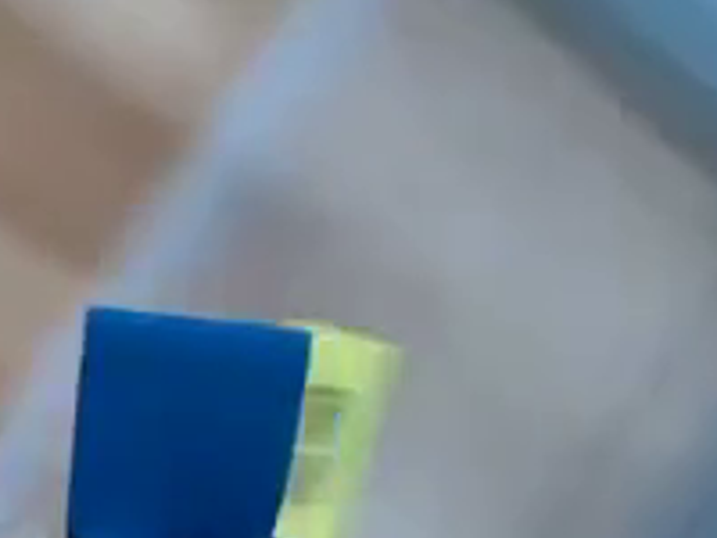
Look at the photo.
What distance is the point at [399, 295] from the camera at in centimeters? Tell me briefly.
About 23.7 centimeters.
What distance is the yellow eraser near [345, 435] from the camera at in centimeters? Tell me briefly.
About 23.0 centimeters.
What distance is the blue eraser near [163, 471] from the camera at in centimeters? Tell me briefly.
About 9.8 centimeters.
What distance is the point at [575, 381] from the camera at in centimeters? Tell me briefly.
About 25.2 centimeters.
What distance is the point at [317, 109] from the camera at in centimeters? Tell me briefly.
About 22.9 centimeters.
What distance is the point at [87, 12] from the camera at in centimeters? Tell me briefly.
About 21.1 centimeters.
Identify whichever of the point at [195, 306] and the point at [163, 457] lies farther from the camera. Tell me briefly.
It would be the point at [195, 306].
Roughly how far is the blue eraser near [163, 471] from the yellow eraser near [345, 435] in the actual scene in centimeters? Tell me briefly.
My estimate is 13.4 centimeters.
